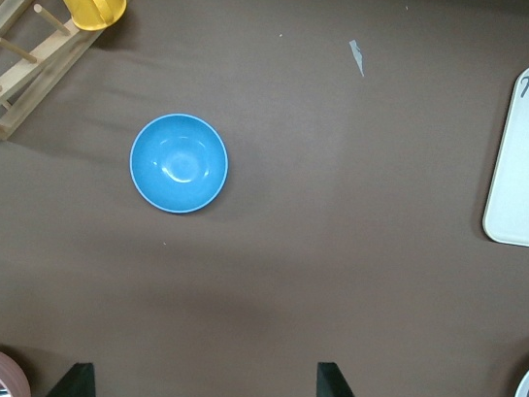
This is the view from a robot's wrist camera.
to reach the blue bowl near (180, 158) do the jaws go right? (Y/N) N
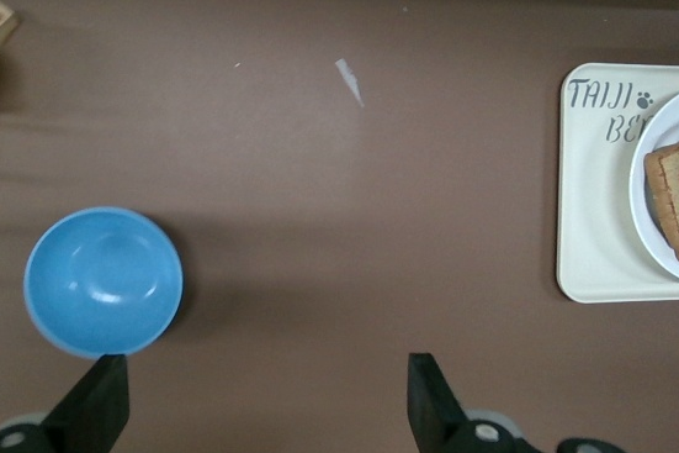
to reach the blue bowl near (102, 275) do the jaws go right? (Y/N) N
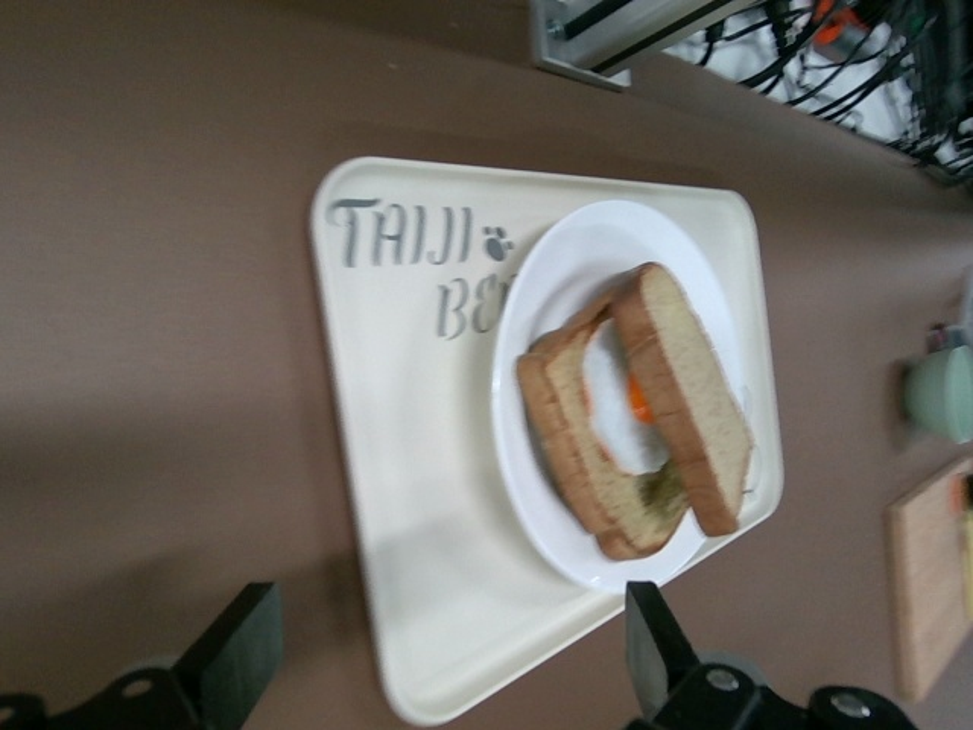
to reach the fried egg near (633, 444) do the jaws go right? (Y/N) Y
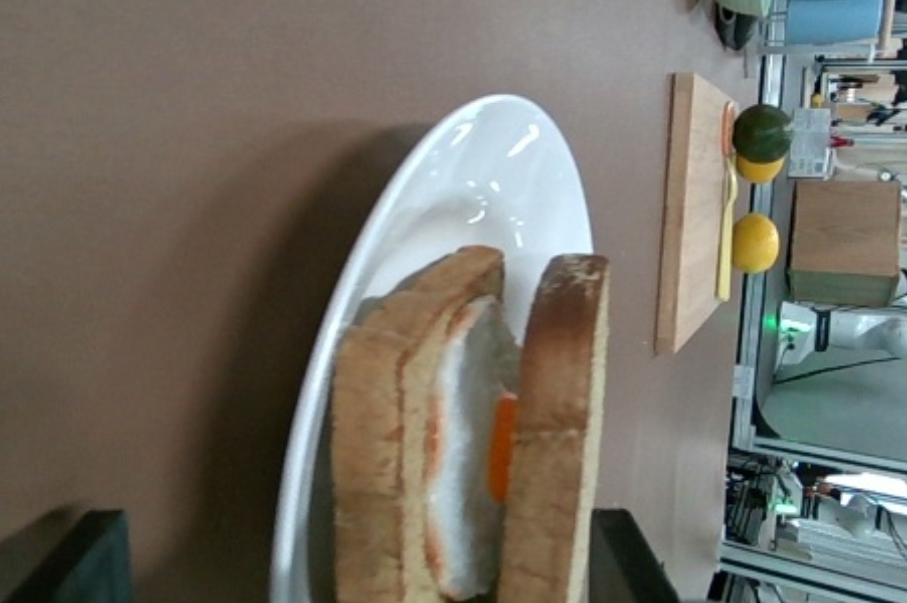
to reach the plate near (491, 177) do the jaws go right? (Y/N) Y
